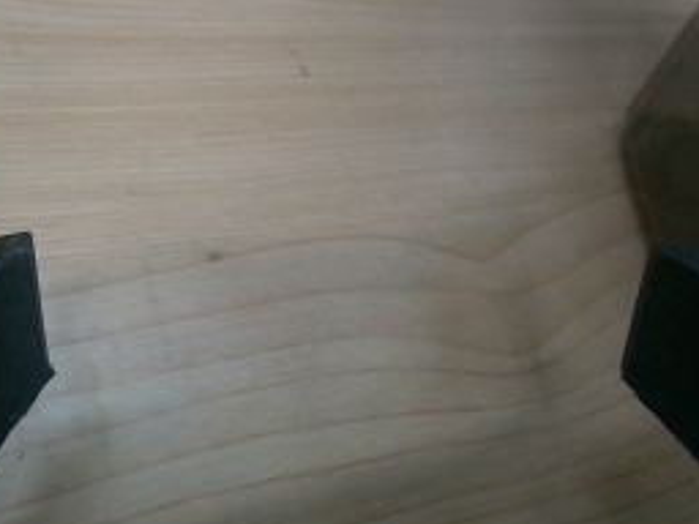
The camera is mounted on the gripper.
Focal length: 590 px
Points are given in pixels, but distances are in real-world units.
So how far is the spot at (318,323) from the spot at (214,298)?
about 0.023 meters
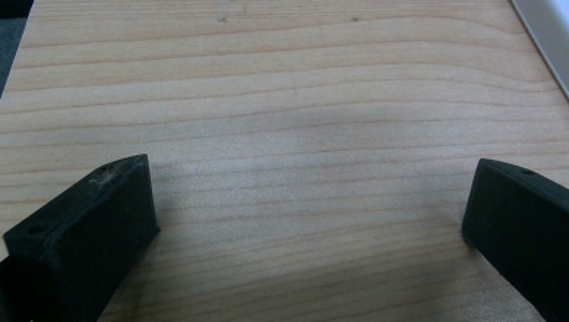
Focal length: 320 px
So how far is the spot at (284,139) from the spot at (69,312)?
about 0.073 meters
